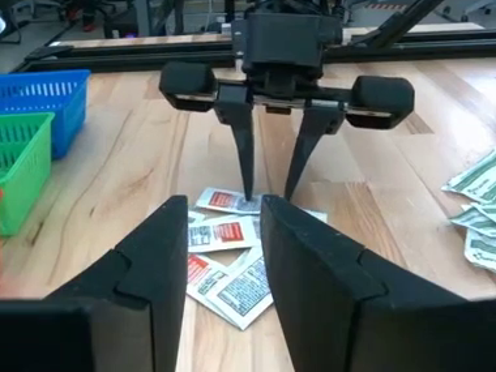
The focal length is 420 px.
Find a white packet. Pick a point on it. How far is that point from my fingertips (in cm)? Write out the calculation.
Where the fingertips would meet: at (227, 217), depth ≈ 11.0 cm
White packet: at (239, 295), depth ≈ 24.8 cm
Forward = object depth - fingertip depth = 24.8 - 11.0 = 13.8 cm
Right of the fingertips ≈ 2.0 cm
Down from the fingertips ≈ 7.0 cm
Total distance = √(forward² + right² + down²) = √(13.8² + 2.0² + 7.0²) = 15.6 cm
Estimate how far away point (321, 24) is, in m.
0.269
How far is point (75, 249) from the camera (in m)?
0.297
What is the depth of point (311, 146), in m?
0.316
